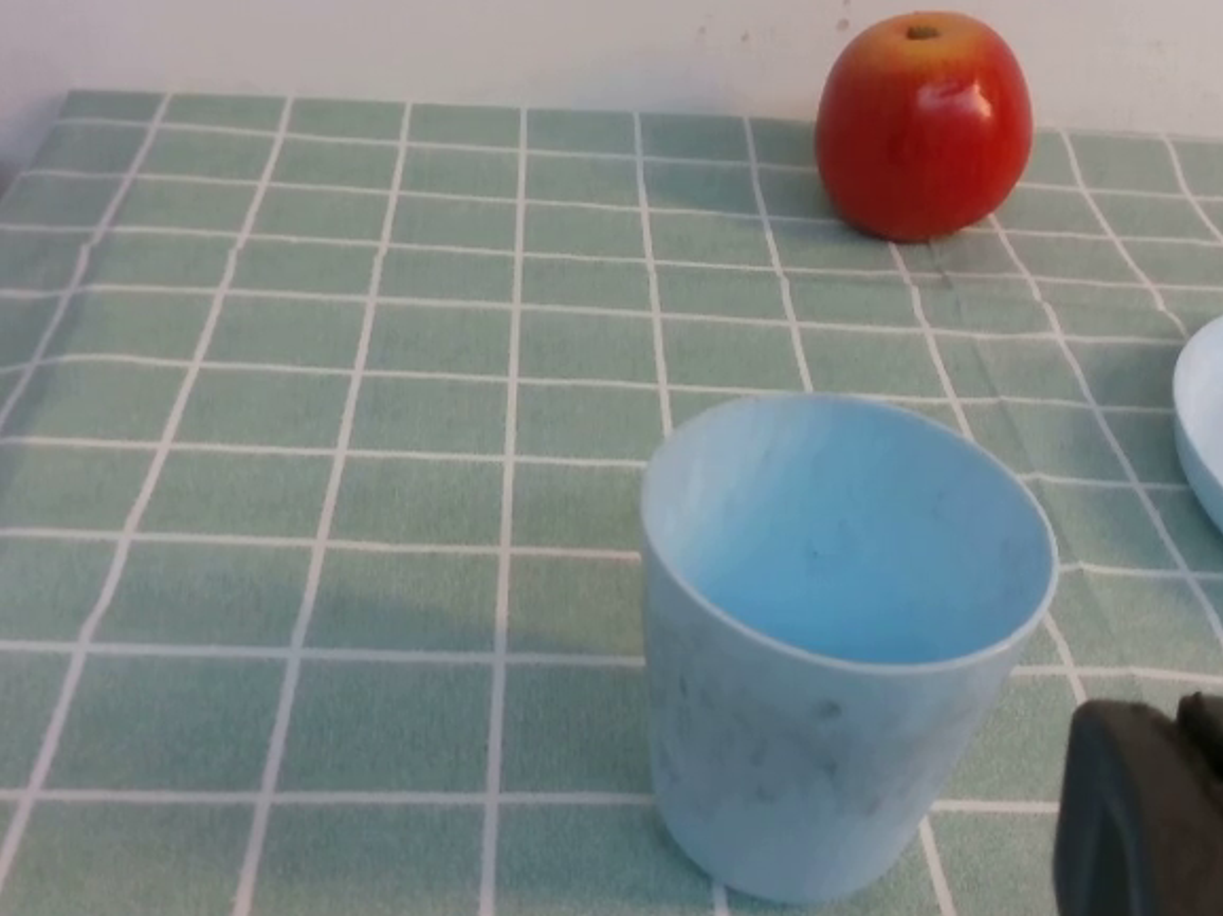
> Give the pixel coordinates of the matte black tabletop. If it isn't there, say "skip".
skip
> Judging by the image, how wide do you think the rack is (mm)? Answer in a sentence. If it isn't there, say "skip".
skip
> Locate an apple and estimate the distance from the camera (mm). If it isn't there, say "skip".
column 925, row 121, 456 mm
